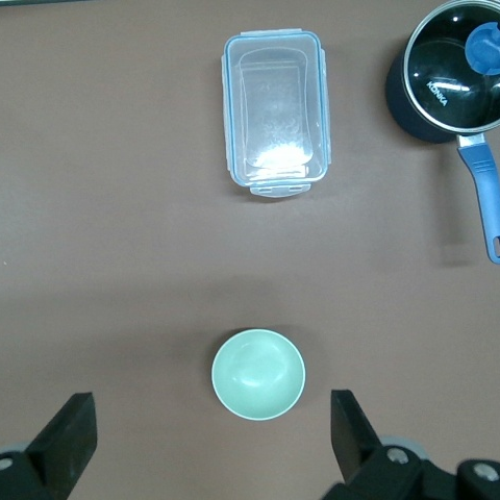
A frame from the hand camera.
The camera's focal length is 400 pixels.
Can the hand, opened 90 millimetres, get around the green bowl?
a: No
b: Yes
a: No
